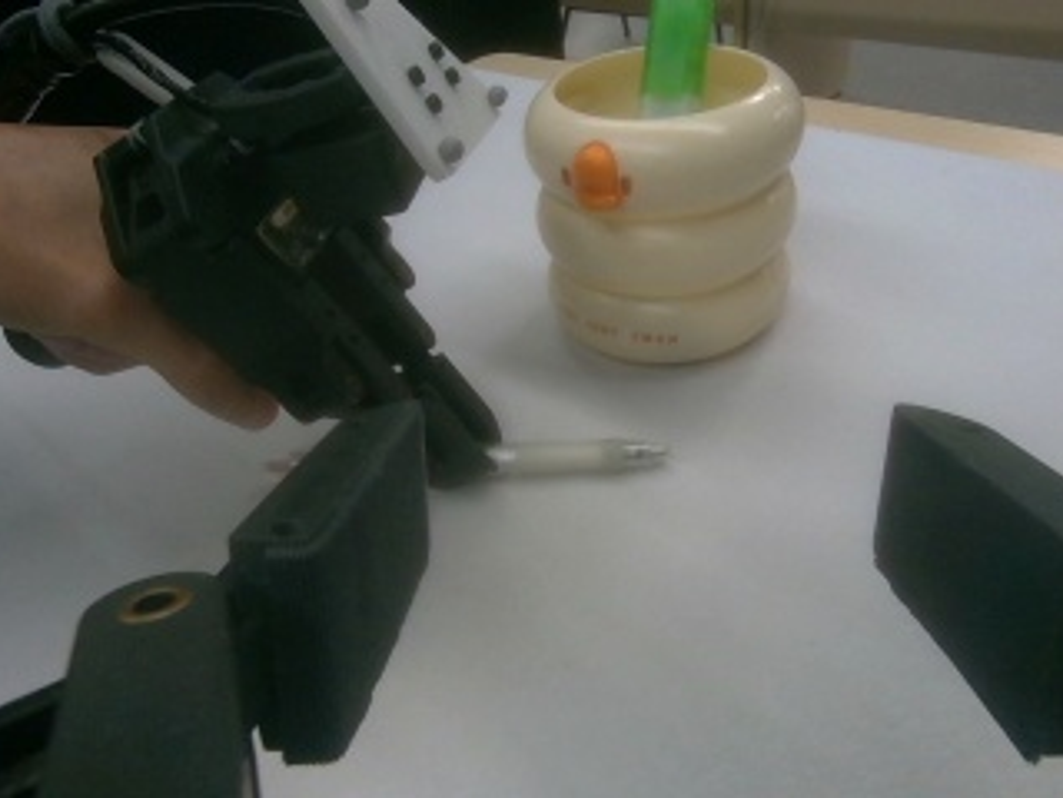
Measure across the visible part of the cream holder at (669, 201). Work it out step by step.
Physical size ~ 9.5 cm
Edges: (539, 204), (795, 204)
Size in the image = 795 - 539 = 256 px
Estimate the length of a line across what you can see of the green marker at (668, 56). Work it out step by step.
Physical size ~ 2.3 cm
Edges: (645, 53), (704, 62)
Size in the image = sqrt((704 - 645)**2 + (62 - 53)**2) = 60 px
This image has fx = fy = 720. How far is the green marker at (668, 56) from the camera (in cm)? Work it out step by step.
Distance from the camera = focal length * physical size / size in the image = 720 * 2.3 / 60 = 27.6 cm
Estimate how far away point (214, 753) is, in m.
0.051
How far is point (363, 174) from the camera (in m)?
0.182
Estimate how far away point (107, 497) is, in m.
0.271
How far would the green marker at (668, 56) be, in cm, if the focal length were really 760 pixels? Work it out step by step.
Distance from the camera = focal length * physical size / size in the image = 760 * 2.3 / 60 = 29.1 cm
